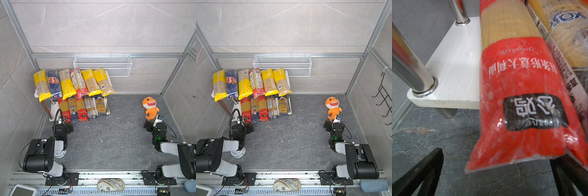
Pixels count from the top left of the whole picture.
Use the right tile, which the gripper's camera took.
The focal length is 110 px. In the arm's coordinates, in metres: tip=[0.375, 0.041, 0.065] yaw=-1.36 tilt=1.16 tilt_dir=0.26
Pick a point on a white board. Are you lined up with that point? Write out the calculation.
White board: at (455, 68)
Spot straight below the gripper: (495, 156)
Offset right in the image ≈ -0.052 m
Offset up in the image ≈ 0.099 m
Image right, in the arm's axes = (cos(yaw), sin(yaw)) = (cos(-1.36), sin(-1.36)) = (0.209, -0.978)
Image up, in the arm's axes = (-sin(yaw), cos(yaw)) = (0.978, 0.209)
Move = offset right × image right + offset up × image up = -0.052 × (0.209, -0.978) + 0.099 × (0.978, 0.209) = (0.086, 0.072) m
Target = tip + move = (0.375, 0.041) + (0.086, 0.072) = (0.461, 0.113) m
Distance to move = √(0.086² + 0.072²) = 0.112 m
Lined up (within 0.02 m)? 0.112 ≥ 0.02, so no
